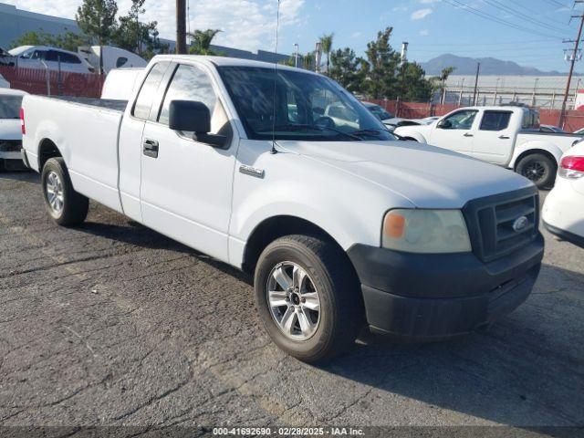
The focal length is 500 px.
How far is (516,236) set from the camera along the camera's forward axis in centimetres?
321

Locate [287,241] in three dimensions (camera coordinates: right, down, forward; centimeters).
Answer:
(-3, 14, 311)

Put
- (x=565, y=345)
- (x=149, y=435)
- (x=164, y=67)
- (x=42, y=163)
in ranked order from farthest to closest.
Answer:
1. (x=42, y=163)
2. (x=164, y=67)
3. (x=565, y=345)
4. (x=149, y=435)

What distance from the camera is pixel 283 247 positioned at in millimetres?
3119

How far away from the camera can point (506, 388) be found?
3074mm

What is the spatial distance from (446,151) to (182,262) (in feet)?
8.72

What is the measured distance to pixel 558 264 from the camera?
567 centimetres

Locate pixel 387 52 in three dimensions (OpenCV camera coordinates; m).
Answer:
(7.30, -12.75, 38.19)

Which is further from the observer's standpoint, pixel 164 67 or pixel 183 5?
pixel 183 5

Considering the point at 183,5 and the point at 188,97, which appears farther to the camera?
the point at 183,5

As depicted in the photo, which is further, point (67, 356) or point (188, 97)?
point (188, 97)

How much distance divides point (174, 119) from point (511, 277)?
2.38 metres

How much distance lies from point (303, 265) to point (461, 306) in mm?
926

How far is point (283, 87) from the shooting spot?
4141mm

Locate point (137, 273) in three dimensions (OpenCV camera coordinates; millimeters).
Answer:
(-1406, 494, 4535)

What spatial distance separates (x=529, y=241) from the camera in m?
3.40

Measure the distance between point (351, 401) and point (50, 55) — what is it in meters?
24.3

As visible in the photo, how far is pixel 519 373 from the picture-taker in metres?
3.23

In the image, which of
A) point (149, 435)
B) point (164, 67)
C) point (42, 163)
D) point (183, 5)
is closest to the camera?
point (149, 435)

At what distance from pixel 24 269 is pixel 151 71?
2.12m

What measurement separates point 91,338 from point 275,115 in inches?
80.4

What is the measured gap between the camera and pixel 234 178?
11.4 feet

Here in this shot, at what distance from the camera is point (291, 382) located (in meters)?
3.00
